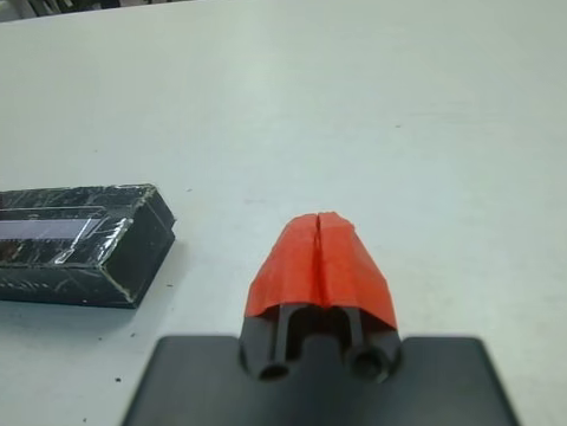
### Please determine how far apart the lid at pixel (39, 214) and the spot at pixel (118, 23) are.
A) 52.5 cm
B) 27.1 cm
A

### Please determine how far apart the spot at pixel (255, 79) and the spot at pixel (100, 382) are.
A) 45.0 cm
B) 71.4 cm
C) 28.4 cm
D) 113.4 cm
C

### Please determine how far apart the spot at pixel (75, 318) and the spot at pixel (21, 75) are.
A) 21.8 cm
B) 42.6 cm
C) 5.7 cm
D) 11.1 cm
B

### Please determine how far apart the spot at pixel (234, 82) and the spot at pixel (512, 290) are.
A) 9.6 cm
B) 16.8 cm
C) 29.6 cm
C

